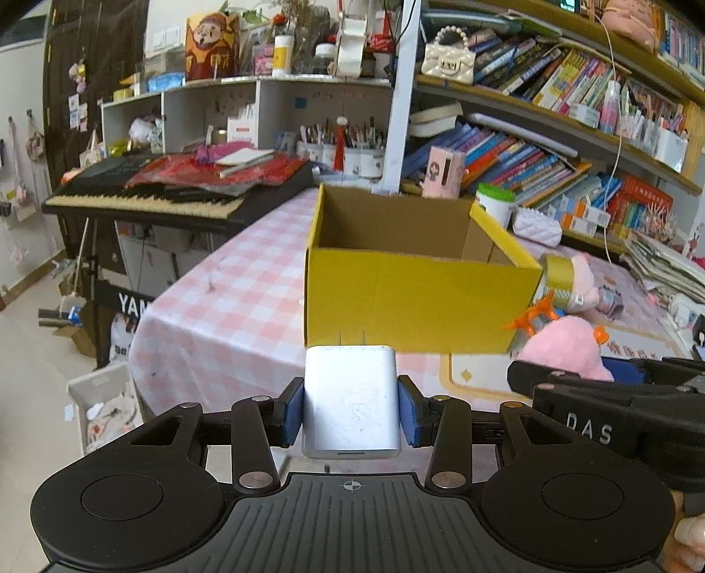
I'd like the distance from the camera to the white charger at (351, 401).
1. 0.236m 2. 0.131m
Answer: 2. 0.131m
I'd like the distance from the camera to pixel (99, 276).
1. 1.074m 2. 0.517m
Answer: 1. 1.074m
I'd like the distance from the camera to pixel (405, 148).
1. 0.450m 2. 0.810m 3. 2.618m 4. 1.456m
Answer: 2. 0.810m
